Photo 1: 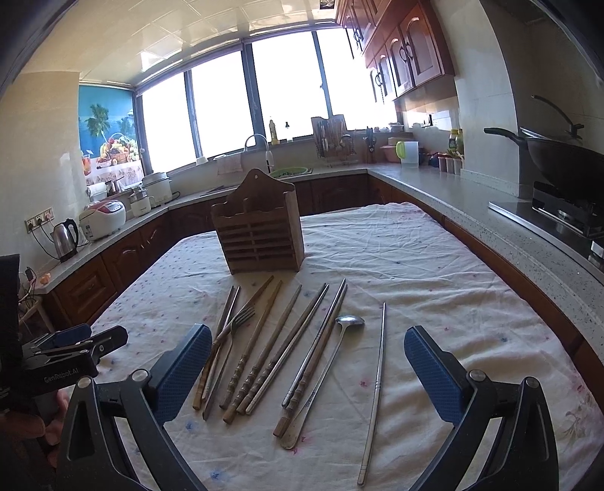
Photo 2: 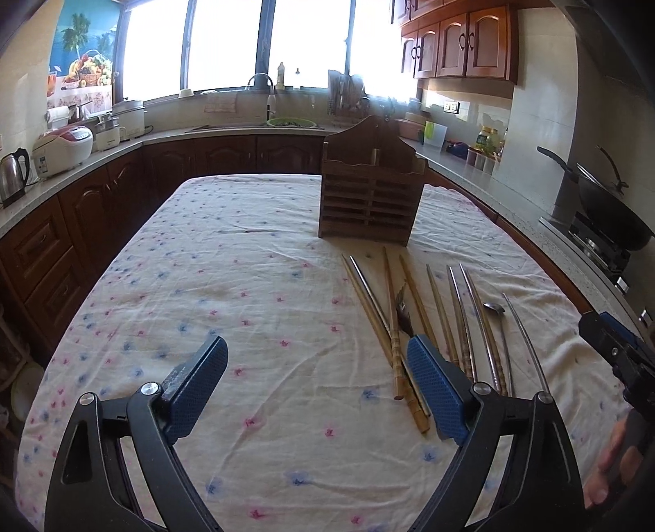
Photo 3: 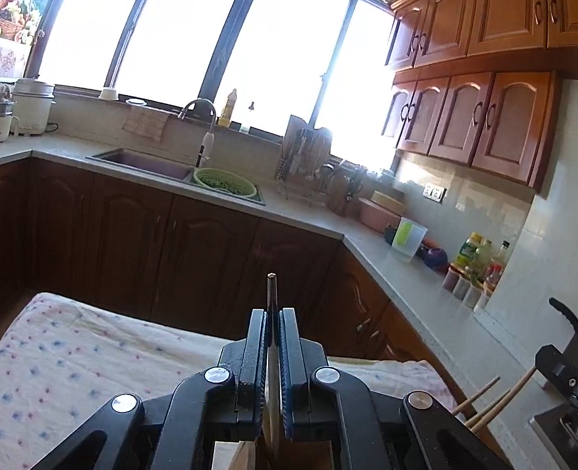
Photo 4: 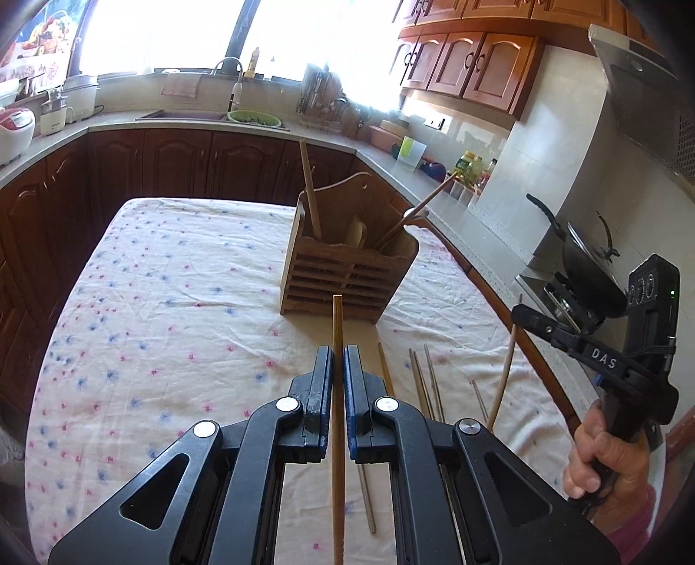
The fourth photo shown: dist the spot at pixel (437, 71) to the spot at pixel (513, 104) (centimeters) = 57
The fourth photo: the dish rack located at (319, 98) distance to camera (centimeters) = 129
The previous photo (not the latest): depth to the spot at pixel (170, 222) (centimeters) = 113
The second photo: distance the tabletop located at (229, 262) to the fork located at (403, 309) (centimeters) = 21
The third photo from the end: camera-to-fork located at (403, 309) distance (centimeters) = 26
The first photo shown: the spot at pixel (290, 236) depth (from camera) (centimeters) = 39
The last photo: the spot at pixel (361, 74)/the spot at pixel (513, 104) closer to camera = spot at pixel (513, 104)
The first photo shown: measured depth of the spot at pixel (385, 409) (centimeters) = 16
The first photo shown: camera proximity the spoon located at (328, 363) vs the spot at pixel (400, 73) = spoon located at (328, 363)
